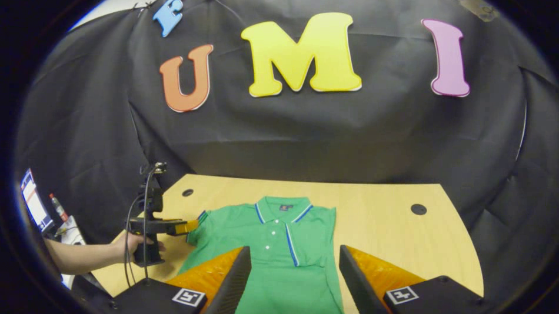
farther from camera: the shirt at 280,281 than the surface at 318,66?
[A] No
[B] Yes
A
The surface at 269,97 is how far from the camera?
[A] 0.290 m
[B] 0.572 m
B
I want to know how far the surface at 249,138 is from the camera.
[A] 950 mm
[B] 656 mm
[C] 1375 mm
B
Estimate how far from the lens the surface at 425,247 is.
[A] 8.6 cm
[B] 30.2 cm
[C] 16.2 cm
B
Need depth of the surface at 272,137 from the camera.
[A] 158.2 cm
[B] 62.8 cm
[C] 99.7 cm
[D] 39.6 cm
B
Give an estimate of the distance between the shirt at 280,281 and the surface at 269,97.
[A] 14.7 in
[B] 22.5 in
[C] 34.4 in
B
